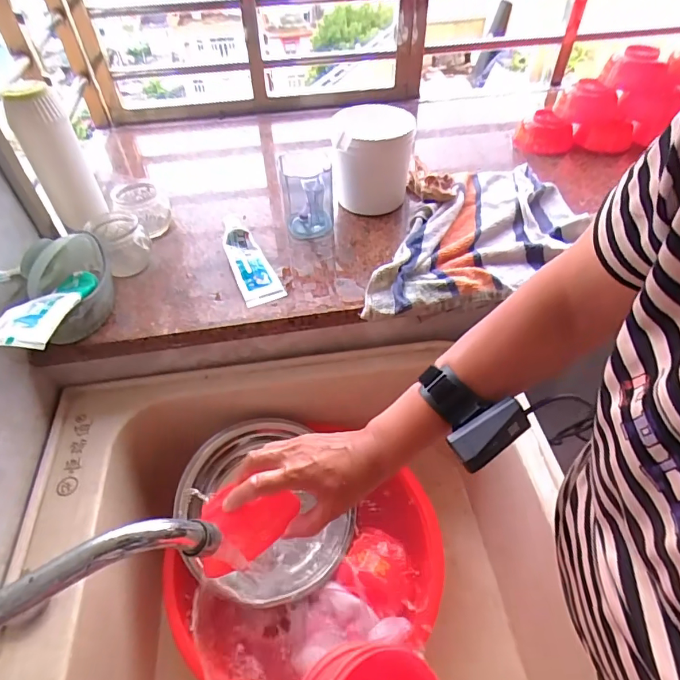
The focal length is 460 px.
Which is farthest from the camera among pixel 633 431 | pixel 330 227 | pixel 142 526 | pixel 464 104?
pixel 464 104

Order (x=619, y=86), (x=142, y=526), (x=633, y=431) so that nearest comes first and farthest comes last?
(x=633, y=431) → (x=142, y=526) → (x=619, y=86)

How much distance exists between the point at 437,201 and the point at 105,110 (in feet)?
2.349

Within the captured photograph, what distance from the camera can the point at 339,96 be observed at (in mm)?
964

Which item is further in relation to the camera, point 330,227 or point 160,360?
point 330,227

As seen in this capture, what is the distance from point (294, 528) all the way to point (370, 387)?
0.264 metres

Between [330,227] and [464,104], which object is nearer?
[330,227]

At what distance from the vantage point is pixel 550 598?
1.756 feet

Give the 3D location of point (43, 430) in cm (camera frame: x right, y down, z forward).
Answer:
(-36.9, 11.3, 57.5)

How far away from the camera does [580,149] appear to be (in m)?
0.867

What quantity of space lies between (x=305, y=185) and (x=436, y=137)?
590mm

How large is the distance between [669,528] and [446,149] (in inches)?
40.27

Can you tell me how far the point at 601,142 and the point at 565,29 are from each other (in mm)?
388

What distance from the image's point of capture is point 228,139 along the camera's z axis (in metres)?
0.992

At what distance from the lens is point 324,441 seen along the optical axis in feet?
1.447

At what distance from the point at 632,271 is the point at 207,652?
0.544m

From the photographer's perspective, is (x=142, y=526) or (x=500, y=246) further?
(x=500, y=246)

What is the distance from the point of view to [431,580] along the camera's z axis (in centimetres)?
55.6

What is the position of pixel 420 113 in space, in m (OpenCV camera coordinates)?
(0.175, -0.493, 1.004)

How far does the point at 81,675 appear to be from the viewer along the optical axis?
0.428 metres

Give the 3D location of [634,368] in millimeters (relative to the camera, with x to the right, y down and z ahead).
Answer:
(163, 16, 256)

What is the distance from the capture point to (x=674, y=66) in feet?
2.686

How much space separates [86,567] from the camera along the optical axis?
26.0 cm
